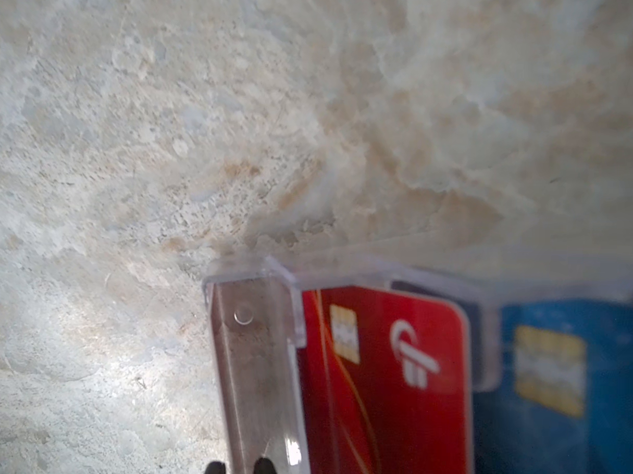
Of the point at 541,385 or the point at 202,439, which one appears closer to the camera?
the point at 541,385

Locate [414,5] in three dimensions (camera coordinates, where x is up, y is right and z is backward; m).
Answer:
(0.063, 0.026, -0.122)

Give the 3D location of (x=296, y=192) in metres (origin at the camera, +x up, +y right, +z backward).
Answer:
(0.013, -0.008, -0.123)

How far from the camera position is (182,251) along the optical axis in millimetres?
120

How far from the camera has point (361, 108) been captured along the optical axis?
12.3 cm

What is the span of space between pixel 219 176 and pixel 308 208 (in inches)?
1.28

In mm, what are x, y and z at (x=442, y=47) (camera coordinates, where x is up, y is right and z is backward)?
(52, 34, -123)

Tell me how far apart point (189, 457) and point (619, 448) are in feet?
0.424

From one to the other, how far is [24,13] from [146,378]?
13.0 cm

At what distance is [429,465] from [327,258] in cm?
7.1

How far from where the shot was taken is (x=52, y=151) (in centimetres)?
11.3

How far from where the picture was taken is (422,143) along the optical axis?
125 mm

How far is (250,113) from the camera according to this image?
11.9 centimetres

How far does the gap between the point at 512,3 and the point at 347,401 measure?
0.115 m

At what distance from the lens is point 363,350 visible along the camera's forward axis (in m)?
0.073

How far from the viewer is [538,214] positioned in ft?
0.426

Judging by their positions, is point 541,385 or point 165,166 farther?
point 165,166

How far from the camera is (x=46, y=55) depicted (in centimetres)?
11.1

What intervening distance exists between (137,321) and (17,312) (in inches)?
2.05

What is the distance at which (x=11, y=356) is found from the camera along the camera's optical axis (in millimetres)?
117
